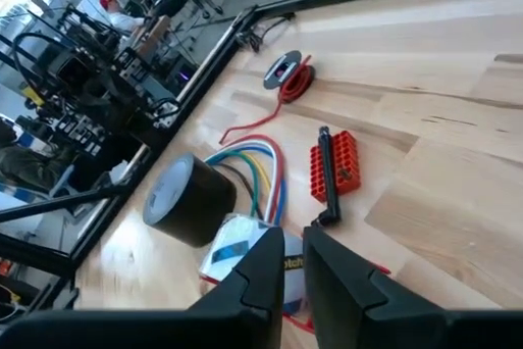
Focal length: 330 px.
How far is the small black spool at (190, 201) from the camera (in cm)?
40.6
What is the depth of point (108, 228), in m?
0.735
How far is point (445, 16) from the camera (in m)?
0.332
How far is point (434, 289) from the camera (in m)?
0.209
